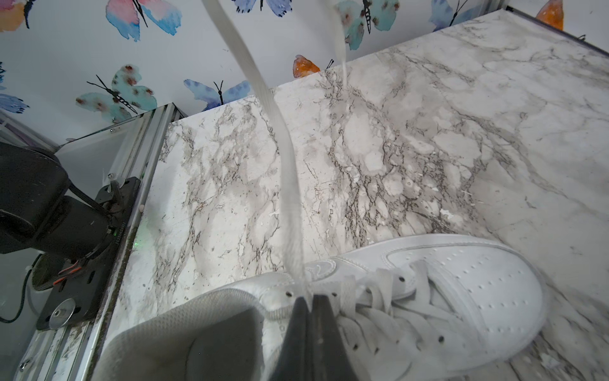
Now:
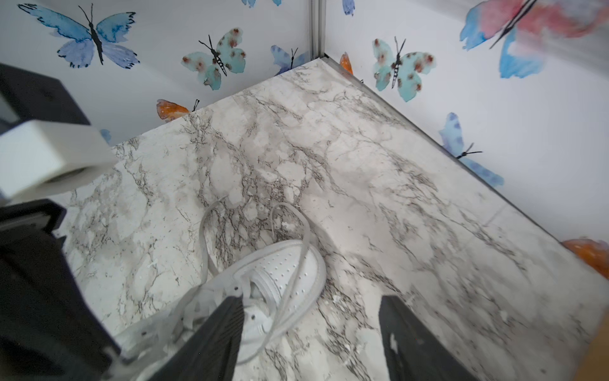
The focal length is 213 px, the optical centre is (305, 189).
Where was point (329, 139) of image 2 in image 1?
[524, 110]
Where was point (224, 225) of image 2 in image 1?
[358, 192]
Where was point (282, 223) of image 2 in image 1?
[440, 210]
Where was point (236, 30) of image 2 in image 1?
out of view
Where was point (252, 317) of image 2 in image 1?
[440, 340]
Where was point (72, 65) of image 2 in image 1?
[238, 9]
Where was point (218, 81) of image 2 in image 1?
[359, 39]
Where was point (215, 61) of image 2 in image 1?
[363, 13]
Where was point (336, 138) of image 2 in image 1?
[537, 111]
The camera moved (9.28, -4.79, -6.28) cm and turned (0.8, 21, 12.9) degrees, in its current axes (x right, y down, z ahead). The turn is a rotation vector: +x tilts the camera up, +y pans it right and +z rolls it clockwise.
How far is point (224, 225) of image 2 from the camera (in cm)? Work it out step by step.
Same point in image 1: (358, 192)
Lens distortion: small
Corrected for the turn = (358, 192) rotated by (-0.8, -21, -12.9) degrees = (279, 192)
Parallax in x = 279 − 224 = 55 px
Pixels from centre = 279 − 305 = -26 px
Depth = (focal length × move right − pixels from centre × move ahead) ÷ parallax = (213 × 9.28 − (-26) × (-6.28)) ÷ 55 = (1976.64 − 163.28) ÷ 55 = 1813.36 ÷ 55 = 33.0 cm
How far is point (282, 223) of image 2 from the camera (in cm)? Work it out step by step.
Same point in image 1: (440, 210)
Lens distortion: small
Corrected for the turn = (440, 210) rotated by (-0.8, -21, -12.9) degrees = (350, 191)
Parallax in x = 350 − 282 = 68 px
Pixels from centre = 350 − 305 = 45 px
Depth = (focal length × move right − pixels from centre × move ahead) ÷ parallax = (213 × 9.28 − 45 × (-6.28)) ÷ 68 = (1976.64 − (-282.6)) ÷ 68 = 2259.24 ÷ 68 = 33.2 cm
